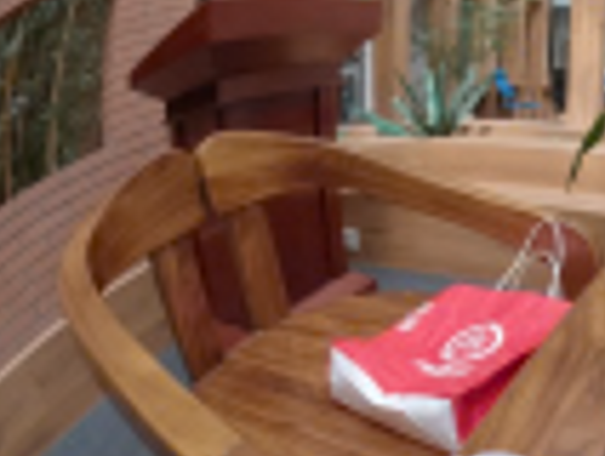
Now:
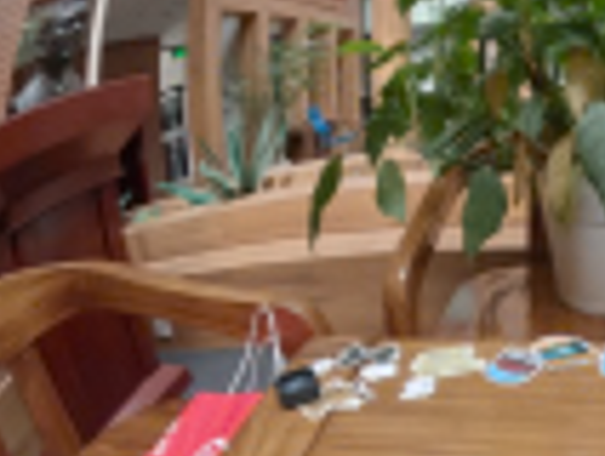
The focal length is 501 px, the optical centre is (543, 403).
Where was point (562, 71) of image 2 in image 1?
out of view
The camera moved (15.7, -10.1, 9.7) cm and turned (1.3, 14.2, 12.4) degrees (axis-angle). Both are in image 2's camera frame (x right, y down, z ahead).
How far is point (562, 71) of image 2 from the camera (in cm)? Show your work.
Match in image 1: out of view, so can't triangulate
Depth by eye ≈ 65.4 cm
